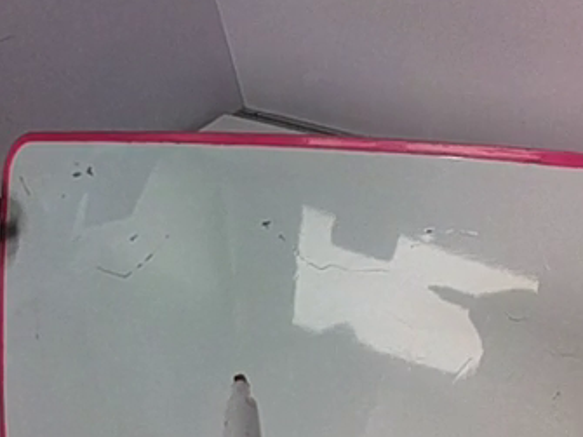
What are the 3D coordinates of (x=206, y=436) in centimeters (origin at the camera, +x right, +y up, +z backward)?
(-3.9, -10.3, -26.8)

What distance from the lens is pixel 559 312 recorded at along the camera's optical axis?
0.207 metres

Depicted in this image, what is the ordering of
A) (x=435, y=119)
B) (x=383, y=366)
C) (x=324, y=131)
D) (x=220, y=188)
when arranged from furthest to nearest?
(x=324, y=131) > (x=435, y=119) > (x=220, y=188) > (x=383, y=366)

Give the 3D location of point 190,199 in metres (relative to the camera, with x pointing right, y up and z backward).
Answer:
(-0.045, 0.009, -0.264)

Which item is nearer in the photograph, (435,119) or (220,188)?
(220,188)

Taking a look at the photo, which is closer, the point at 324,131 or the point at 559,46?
the point at 559,46

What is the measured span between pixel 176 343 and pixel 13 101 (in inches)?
21.86

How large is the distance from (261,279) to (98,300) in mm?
93

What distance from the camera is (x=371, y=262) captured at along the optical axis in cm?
23.4

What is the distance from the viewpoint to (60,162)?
0.981 feet

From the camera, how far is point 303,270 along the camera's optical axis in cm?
24.5

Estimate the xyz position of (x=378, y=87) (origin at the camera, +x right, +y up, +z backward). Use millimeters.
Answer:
(112, 167, -754)

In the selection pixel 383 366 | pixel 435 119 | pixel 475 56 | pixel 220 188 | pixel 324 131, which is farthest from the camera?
pixel 324 131

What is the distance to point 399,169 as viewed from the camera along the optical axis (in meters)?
0.228

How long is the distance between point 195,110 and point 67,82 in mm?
227

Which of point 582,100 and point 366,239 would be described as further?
point 582,100

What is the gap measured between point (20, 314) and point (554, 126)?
0.547 metres

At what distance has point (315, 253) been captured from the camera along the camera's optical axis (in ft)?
0.796

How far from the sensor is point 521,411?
213 mm

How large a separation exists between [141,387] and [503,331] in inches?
6.79

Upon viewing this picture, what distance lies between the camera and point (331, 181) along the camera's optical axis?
0.783 feet

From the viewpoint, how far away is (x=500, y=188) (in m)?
0.214

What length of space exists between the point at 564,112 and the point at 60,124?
24.33 inches
